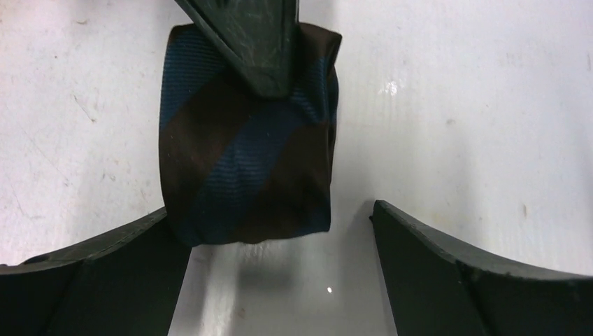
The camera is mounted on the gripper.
<question>distance camera pixel (x=469, y=273)
Roughly is fine. Tell me briefly.</question>
<answer>Pixel (x=469, y=273) is at a depth of 67 mm.</answer>
<question>What's the camera depth reading for pixel (x=316, y=315)? Roughly is fine. Tell me briefly.</question>
<answer>The camera depth at pixel (x=316, y=315) is 142 mm.</answer>
<question>Find the distance between pixel (x=131, y=300) and the camera. Roughly is fine. Use a full sentence.</question>
<answer>Seen from the camera, pixel (x=131, y=300) lies at a depth of 90 mm.</answer>
<question>How distant is pixel (x=25, y=237) from pixel (x=22, y=196)? Roughly is fine. Tell me briefly.</question>
<answer>The distance from pixel (x=22, y=196) to pixel (x=25, y=237) is 22 mm.</answer>
<question>the depth at pixel (x=567, y=182)? Roughly is fine. Tell me briefly.</question>
<answer>The camera depth at pixel (x=567, y=182) is 154 mm.</answer>
<question>What's the depth to pixel (x=25, y=237)? Roughly is fine. Tell me briefly.</question>
<answer>Pixel (x=25, y=237) has a depth from the camera of 153 mm.</answer>
<question>Determine the distance from pixel (x=277, y=194) to pixel (x=567, y=182). Roughly is fine. Tell me briefly.</question>
<answer>The estimated distance from pixel (x=567, y=182) to pixel (x=277, y=194) is 155 mm.</answer>
